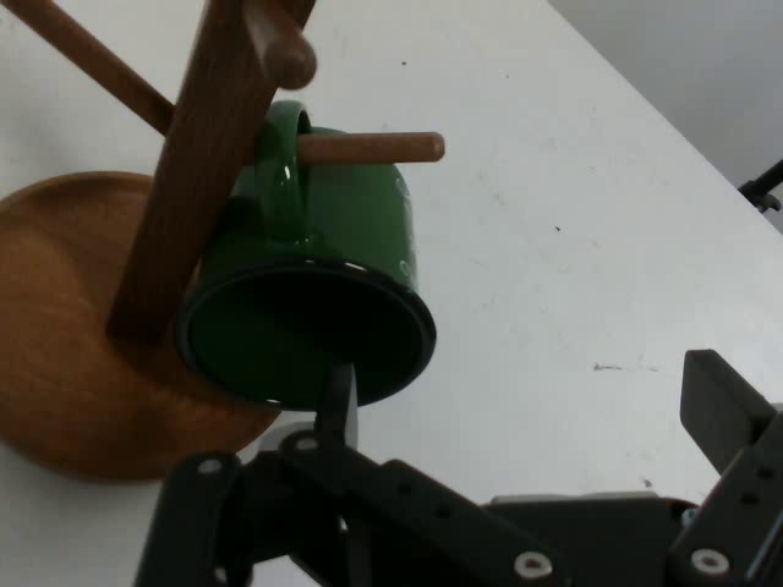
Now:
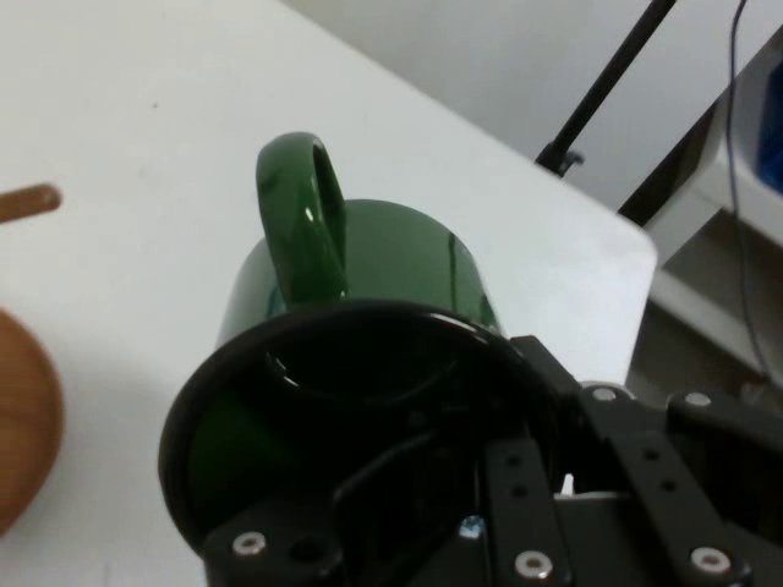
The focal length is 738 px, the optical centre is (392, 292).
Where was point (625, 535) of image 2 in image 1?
on the gripper
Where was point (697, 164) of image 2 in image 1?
out of view
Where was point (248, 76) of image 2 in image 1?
[490, 48]
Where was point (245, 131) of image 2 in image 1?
[481, 103]
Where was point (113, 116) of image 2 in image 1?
[366, 63]
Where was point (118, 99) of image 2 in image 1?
[372, 47]
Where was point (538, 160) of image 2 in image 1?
[740, 191]
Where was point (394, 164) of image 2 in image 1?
[616, 167]
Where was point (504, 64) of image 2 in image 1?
[713, 83]
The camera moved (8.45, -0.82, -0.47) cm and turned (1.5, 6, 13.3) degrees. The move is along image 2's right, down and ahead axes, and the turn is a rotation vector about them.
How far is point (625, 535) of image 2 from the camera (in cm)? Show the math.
In image 1: it moves with the camera, so can't triangulate
Depth by eye ≈ 10.8 cm
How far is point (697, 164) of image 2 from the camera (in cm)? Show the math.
In image 1: out of view, so can't triangulate
Depth by eye ≈ 108.0 cm
